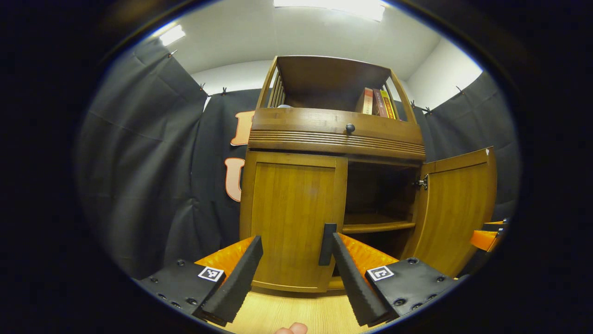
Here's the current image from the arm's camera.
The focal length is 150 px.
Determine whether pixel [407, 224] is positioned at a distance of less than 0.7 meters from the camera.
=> yes
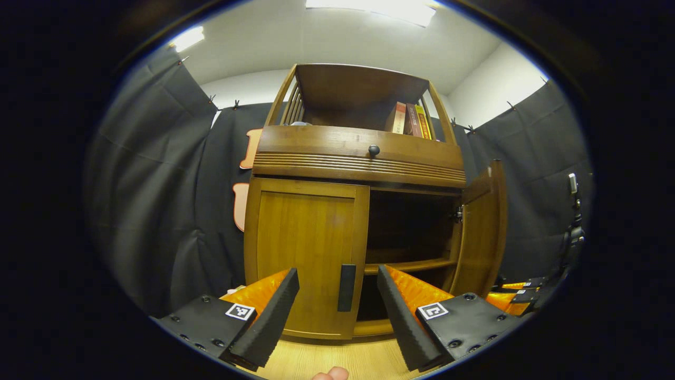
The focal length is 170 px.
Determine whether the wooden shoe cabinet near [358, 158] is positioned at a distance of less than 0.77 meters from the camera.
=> yes
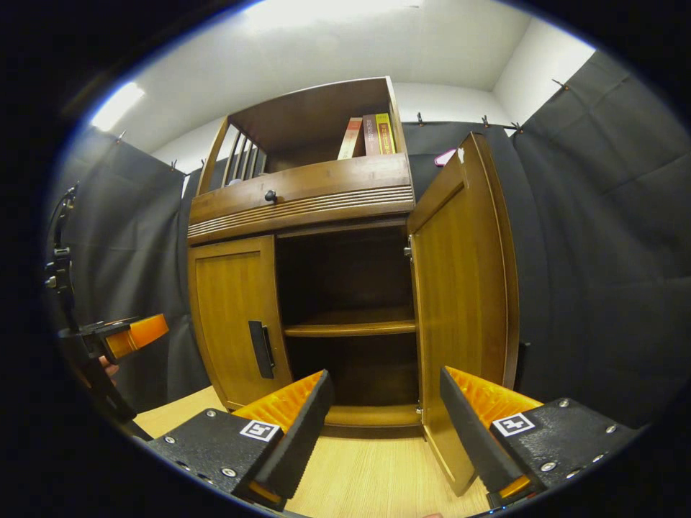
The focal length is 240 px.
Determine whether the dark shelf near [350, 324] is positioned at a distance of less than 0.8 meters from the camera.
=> yes
